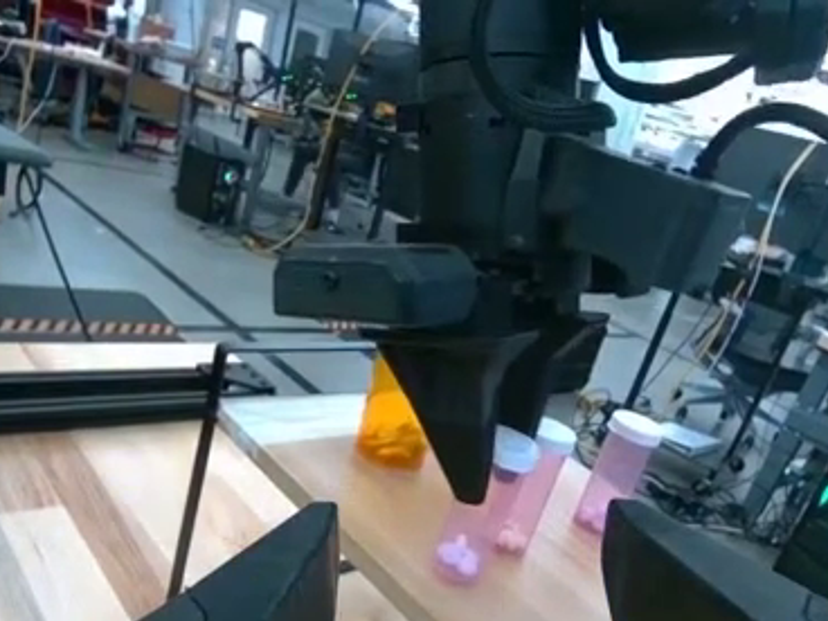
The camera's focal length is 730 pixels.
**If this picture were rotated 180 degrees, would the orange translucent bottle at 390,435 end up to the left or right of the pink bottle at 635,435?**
right

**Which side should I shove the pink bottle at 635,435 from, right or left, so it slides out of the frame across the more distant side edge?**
right

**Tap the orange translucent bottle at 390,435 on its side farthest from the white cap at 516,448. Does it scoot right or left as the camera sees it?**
right

